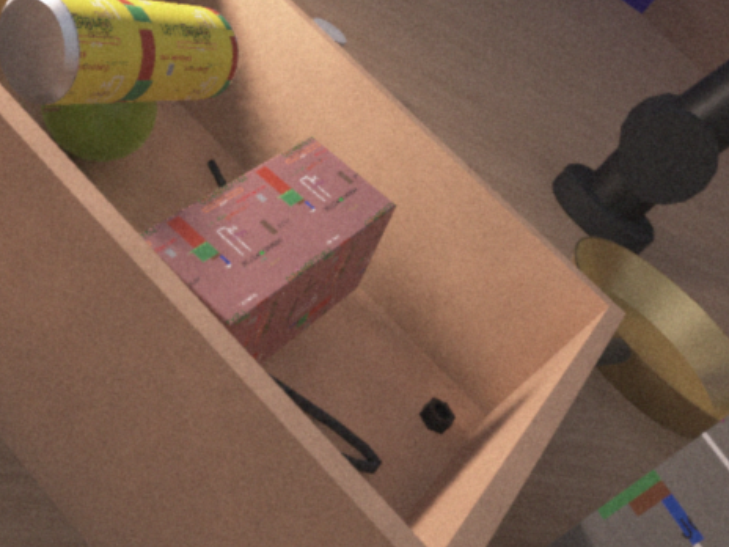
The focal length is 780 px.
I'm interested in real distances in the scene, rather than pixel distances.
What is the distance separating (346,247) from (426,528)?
14.0cm

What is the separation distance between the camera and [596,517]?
12.30 inches

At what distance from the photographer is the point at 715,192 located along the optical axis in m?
1.621

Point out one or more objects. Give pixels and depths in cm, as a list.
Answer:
- nut [437, 415]: 49.0 cm
- pan [663, 345]: 83.1 cm
- can [112, 49]: 36.5 cm
- box [277, 244]: 36.8 cm

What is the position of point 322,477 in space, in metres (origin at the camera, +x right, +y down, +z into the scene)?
(-0.013, 0.064, 0.245)

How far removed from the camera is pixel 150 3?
0.405 meters

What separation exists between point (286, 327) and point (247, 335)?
0.147ft

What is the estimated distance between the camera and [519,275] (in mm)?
505

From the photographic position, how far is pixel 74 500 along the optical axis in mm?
307

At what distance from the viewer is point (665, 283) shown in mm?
859

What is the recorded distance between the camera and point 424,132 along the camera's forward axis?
1.675 ft

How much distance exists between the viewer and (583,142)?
127.4cm

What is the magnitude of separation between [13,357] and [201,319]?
0.318ft

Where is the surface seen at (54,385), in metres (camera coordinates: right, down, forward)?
(-0.119, 0.043, 0.295)
